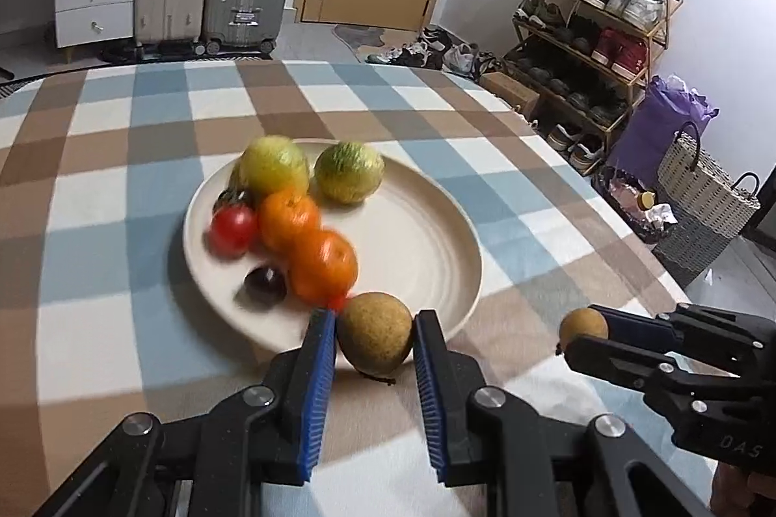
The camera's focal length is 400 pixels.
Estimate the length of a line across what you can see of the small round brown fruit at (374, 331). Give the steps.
Real size: about 2.6 cm
Edges: (355, 368), (394, 296)
Size in pixels = sqrt((394 - 355)^2 + (368 - 296)^2) = 82 px
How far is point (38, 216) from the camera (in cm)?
22.3
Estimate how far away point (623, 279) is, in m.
0.340
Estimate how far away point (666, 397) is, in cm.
12.3
